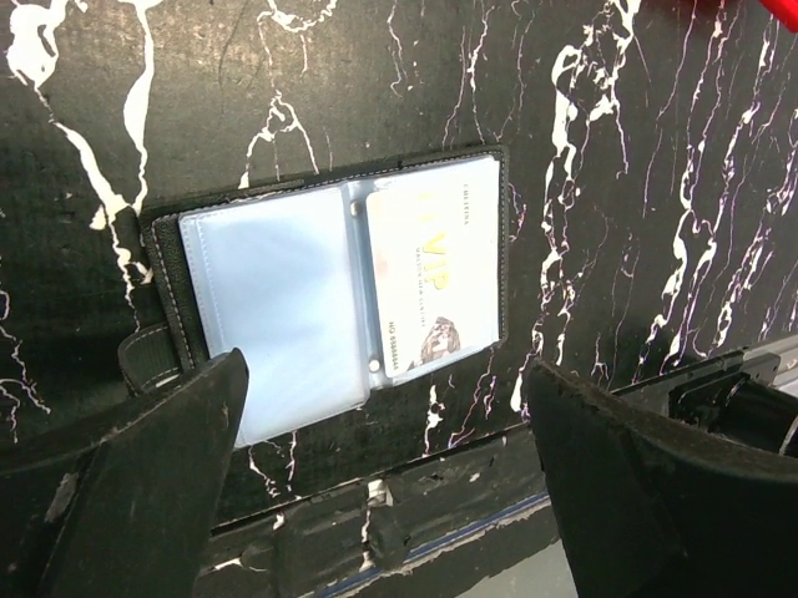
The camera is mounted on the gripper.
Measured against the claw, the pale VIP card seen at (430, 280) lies right.
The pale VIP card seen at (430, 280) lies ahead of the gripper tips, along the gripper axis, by 7 centimetres.
